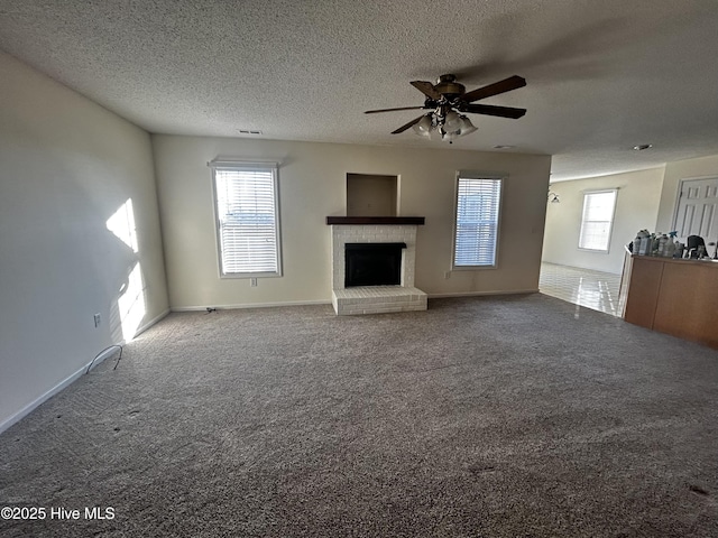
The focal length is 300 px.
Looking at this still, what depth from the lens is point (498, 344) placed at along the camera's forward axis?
3303 millimetres

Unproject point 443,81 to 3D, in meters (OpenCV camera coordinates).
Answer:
(0.67, -1.48, 2.36)

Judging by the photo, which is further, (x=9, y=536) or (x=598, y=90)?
(x=598, y=90)

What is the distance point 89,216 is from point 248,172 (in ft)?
6.59

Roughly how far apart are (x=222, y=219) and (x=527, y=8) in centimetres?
404

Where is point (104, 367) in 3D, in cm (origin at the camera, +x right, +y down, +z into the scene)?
(-236, 91, 278)

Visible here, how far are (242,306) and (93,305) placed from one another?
76.1 inches

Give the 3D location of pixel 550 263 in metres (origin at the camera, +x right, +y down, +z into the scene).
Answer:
(5.83, -0.15, 9.12)

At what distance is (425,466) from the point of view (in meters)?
1.66

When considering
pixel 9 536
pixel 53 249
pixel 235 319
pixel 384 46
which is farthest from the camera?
pixel 235 319

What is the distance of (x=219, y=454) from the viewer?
175cm

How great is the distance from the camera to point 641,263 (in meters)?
3.94

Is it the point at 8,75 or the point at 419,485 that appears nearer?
the point at 419,485

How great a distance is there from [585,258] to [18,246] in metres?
10.4

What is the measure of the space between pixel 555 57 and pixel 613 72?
60 cm

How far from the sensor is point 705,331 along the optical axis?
10.9 feet

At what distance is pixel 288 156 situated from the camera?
172 inches

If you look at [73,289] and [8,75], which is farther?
[73,289]

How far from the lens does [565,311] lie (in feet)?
14.8

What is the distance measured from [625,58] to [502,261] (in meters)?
3.66

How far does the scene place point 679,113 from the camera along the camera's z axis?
3156 millimetres

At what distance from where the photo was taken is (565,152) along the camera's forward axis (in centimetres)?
504

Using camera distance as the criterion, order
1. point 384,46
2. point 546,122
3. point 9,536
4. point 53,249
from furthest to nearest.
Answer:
point 546,122
point 53,249
point 384,46
point 9,536
